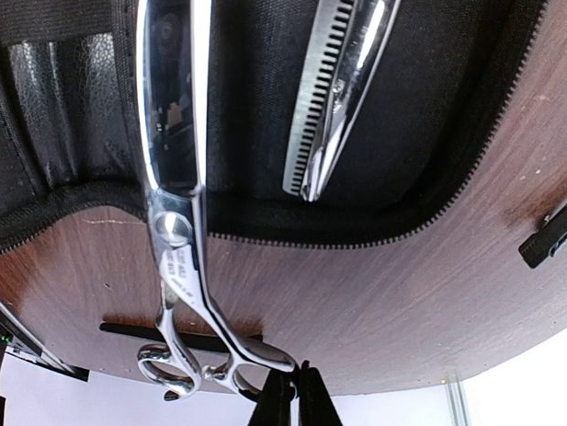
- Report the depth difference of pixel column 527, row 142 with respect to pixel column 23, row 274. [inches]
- Approximately -2.3 inches.
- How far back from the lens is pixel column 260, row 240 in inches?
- Depth: 3.5 inches.
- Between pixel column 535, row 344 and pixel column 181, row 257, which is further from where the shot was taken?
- Pixel column 535, row 344 is the more distant one.
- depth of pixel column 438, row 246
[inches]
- About 4.8 inches.
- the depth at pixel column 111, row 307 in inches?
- Roughly 6.5 inches.
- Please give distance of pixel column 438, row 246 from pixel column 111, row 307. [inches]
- approx 7.2 inches
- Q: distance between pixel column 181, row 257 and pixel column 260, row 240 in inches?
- It comes to 1.1 inches.
